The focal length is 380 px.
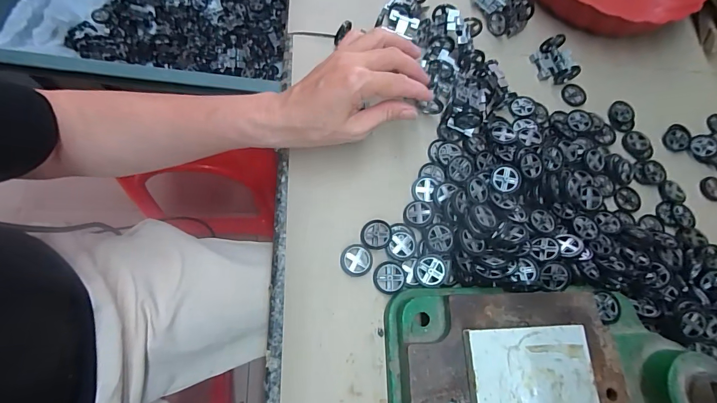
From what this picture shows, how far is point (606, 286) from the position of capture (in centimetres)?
33.0

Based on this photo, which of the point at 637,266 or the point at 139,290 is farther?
the point at 139,290

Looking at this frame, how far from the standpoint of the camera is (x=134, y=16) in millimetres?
616

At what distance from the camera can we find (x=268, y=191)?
2.321 feet

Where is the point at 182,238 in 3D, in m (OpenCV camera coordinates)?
(-0.209, 0.044, 0.444)

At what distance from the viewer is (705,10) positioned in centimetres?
46.3

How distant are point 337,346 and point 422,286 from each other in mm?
88

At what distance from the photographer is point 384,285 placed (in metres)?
0.325

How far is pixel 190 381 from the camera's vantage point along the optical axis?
0.487 metres

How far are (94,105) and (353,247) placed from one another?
24.6cm

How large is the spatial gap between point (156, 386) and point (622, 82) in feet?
2.184

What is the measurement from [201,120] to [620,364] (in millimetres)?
387

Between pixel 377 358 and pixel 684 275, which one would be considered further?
pixel 684 275

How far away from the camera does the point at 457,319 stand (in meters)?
0.287

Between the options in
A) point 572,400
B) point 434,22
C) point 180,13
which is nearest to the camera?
point 572,400

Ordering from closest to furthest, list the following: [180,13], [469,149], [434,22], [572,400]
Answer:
1. [572,400]
2. [469,149]
3. [434,22]
4. [180,13]

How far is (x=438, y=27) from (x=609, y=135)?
222mm

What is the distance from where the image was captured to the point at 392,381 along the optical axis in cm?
29.4

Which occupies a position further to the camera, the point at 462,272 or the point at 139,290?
the point at 139,290

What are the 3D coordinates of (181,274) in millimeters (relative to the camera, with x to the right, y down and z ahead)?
(-200, 83, 425)

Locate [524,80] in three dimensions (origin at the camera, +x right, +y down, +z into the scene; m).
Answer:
(0.193, -0.141, 0.437)

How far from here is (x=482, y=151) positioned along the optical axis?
374 mm

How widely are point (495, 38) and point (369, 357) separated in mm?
375
